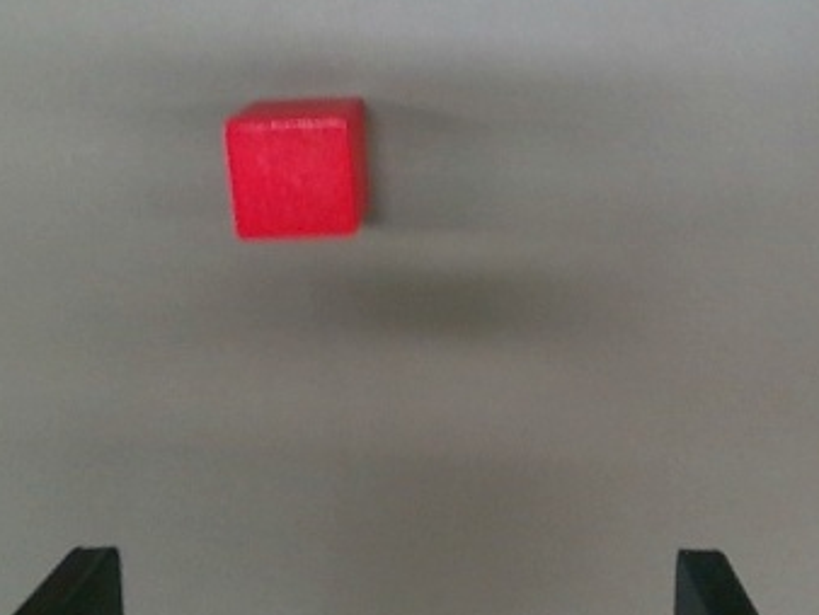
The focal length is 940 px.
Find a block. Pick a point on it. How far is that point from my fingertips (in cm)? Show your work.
Where the fingertips would meet: at (401, 570), depth ≈ 16.4 cm
Block: at (294, 151), depth ≈ 36.1 cm
Forward = object depth - fingertip depth = 36.1 - 16.4 = 19.7 cm
Right of the fingertips ≈ -5.3 cm
Down from the fingertips ≈ -8.7 cm
Straight-line distance = √(forward² + right² + down²) = √(19.7² + (-5.3)² + (-8.7)²) = 22.2 cm
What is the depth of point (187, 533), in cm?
46.4
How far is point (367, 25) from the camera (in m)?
0.401
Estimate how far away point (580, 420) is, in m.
0.449
